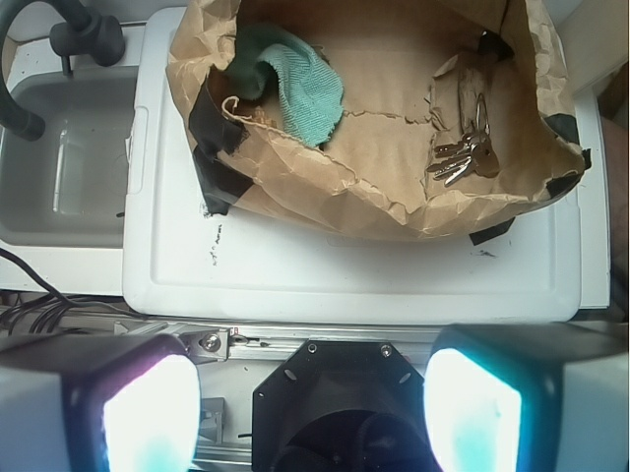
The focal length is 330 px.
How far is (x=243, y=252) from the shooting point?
28.4cm

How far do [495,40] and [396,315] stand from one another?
25.9 centimetres

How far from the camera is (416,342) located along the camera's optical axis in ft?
0.898

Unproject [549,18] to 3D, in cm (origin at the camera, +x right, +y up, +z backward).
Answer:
(15.7, 14.0, -18.0)

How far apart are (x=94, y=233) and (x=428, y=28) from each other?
0.366 meters

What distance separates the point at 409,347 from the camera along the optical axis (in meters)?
0.273

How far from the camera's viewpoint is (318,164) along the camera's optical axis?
0.171 metres

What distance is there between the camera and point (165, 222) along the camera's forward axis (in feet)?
0.943

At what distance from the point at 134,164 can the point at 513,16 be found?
0.329 m

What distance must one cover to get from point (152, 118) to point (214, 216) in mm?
111

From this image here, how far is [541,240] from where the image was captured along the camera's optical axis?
277mm

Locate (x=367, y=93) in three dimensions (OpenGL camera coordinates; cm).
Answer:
(6.3, 13.5, -29.5)

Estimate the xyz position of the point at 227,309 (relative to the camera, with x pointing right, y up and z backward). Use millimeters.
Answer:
(-62, -59, -279)

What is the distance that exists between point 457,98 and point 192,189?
257 mm

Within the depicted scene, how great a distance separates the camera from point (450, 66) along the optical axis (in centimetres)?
27.7

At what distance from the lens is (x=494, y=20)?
0.229 meters

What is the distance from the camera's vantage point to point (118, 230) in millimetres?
295

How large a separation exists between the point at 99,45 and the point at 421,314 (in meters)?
0.386
